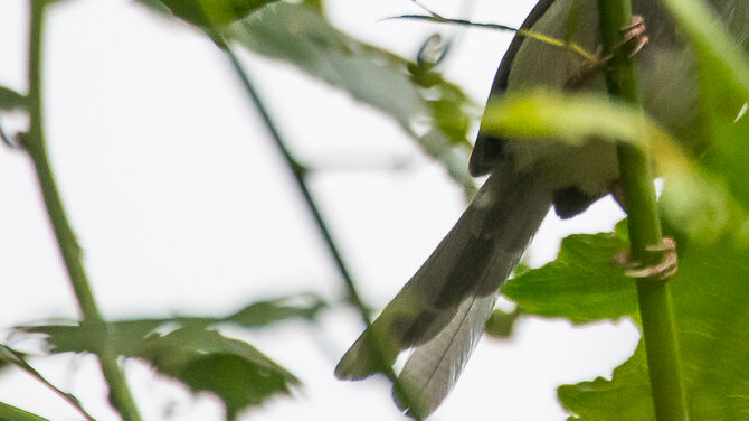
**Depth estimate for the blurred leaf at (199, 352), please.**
The camera is separated from the blurred leaf at (199, 352) by 267 mm.

